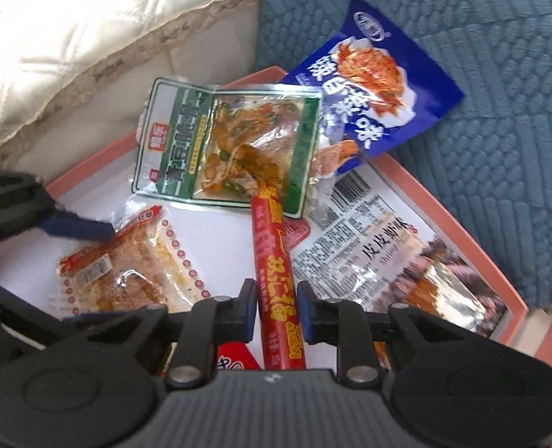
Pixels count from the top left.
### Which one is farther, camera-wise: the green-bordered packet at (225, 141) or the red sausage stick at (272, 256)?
That would be the green-bordered packet.

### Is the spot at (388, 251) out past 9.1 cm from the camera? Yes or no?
Yes

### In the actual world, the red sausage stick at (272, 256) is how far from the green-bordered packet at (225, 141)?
Just about 11.9 cm.

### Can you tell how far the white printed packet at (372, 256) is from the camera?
Close to 20.7 cm.

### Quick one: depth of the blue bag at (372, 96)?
20.1 cm or so.

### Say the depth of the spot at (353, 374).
Estimated at 5.7 cm.

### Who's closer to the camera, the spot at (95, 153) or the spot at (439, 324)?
The nearer one is the spot at (439, 324).

